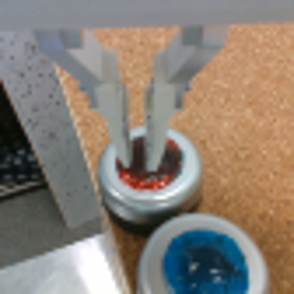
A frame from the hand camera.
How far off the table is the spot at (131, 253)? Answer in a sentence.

Its height is 0.0 inches.

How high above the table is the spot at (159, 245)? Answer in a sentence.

It's 1.5 inches up.

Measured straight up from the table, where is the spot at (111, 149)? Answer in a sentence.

It's 1.5 inches up.

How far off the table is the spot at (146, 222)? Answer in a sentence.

Its height is 0.8 inches.

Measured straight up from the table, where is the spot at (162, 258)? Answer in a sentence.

It's 1.7 inches up.

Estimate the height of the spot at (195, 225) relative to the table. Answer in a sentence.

Its height is 1.5 inches.

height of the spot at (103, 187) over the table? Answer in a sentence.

Its height is 1.2 inches.

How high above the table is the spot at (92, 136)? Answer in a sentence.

Its height is 0.0 inches.

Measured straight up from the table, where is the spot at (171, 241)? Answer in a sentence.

It's 1.7 inches up.

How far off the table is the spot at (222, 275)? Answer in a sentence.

Its height is 1.9 inches.

